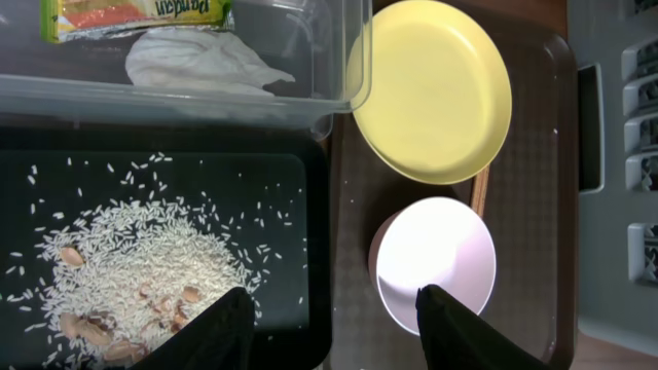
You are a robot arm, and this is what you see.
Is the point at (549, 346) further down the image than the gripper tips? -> Yes.
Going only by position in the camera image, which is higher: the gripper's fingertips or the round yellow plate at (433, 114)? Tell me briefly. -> In the camera image, the round yellow plate at (433, 114) appears higher than the gripper's fingertips.
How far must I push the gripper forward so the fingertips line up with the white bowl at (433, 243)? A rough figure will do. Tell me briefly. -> Close to 206 millimeters.
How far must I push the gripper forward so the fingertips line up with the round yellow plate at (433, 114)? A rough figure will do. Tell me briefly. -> Close to 275 millimeters.
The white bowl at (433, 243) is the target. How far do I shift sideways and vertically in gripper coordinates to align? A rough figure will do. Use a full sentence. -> The gripper should go 103 millimeters to the right and 128 millimeters down.
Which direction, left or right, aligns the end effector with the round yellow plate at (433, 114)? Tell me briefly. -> I'd say right.
